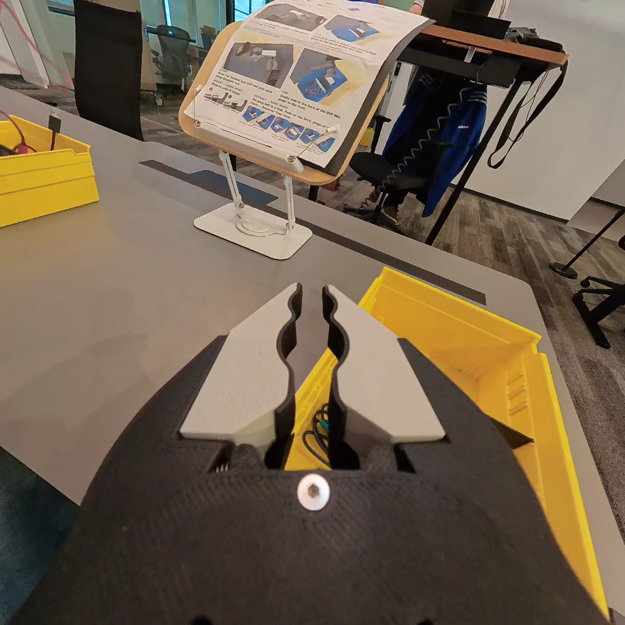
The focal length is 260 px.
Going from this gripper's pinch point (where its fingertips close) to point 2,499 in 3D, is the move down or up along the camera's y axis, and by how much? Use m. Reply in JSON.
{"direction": "down", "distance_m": 0.183}

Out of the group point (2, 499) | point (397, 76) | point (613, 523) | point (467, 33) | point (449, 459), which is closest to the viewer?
point (449, 459)

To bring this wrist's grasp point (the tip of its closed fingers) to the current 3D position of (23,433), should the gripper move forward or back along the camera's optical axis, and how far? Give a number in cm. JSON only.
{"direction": "forward", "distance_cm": 8.7}

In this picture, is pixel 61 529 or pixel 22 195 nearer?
pixel 61 529

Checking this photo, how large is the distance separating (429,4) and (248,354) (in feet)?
6.729

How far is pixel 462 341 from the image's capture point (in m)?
0.371

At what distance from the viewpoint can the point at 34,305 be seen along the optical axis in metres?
0.339

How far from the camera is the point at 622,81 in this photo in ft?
9.371

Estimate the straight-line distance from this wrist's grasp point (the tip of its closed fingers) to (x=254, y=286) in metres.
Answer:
0.313

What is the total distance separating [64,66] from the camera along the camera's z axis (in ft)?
12.125

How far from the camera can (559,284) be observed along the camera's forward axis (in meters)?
2.312

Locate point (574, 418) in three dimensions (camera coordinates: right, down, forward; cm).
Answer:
(37.3, 15.1, 37.4)

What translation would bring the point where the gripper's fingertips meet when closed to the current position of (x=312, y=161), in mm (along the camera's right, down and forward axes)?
(-1, -223, 260)

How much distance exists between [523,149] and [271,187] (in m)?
4.299

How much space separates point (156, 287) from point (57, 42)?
575.9 centimetres

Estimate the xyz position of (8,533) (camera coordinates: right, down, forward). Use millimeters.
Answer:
(-267, 194, 230)

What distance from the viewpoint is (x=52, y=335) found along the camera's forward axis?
314 mm

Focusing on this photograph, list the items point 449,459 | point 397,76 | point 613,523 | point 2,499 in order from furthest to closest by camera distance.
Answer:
point 397,76 > point 613,523 > point 2,499 > point 449,459

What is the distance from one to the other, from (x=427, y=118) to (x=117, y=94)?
1814 millimetres

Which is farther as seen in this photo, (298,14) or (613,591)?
(298,14)

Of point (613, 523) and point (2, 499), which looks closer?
point (2, 499)

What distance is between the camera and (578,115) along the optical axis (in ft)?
10.185

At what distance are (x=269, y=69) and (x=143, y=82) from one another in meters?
5.238

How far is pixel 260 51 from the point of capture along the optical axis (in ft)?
1.514

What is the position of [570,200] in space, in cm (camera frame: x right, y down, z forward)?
(352.7, -152.7, 358.0)

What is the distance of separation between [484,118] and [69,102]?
15.491ft

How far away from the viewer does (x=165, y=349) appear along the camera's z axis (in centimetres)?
33.1
